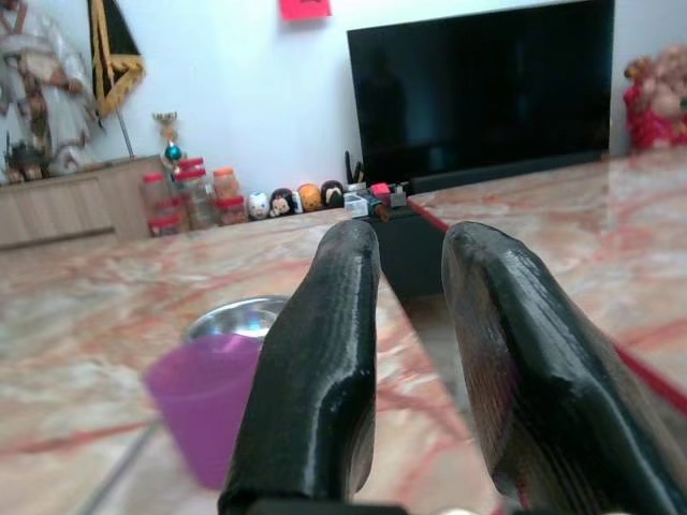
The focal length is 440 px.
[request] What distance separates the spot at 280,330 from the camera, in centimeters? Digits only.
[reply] 6.5
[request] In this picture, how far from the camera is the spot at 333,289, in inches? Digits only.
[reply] 2.7
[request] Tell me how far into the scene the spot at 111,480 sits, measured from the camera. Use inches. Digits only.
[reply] 12.1
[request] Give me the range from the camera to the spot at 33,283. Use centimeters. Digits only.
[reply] 83.5
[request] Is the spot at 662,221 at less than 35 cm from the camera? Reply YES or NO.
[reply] NO
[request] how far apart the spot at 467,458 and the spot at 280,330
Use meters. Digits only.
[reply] 0.262
